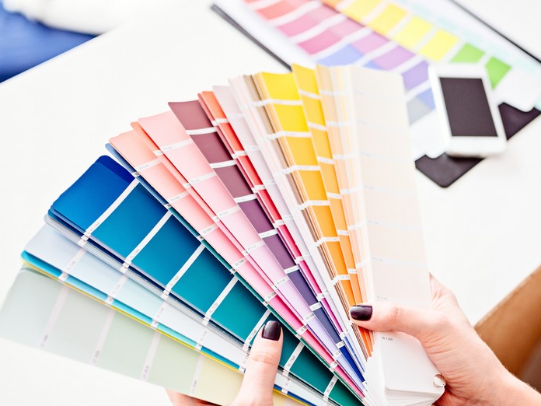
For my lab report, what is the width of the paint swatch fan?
10 inches
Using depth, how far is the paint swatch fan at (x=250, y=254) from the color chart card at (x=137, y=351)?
4 inches
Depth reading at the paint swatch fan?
20 inches
